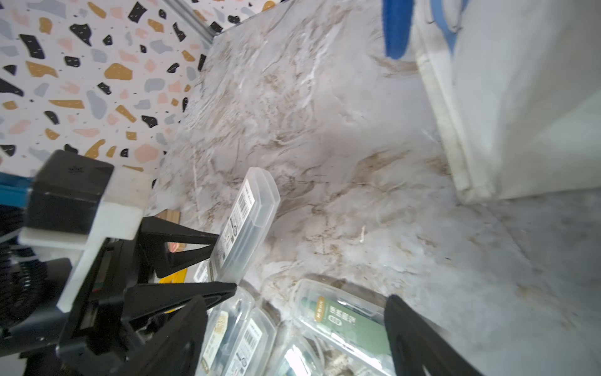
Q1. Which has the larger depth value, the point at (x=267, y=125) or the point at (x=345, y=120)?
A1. point at (x=267, y=125)

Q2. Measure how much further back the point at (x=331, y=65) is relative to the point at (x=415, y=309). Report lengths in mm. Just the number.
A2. 142

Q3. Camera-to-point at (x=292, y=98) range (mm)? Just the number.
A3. 355

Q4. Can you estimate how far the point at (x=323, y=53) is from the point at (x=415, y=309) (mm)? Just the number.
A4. 345

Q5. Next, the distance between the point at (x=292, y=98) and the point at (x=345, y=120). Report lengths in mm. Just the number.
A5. 121

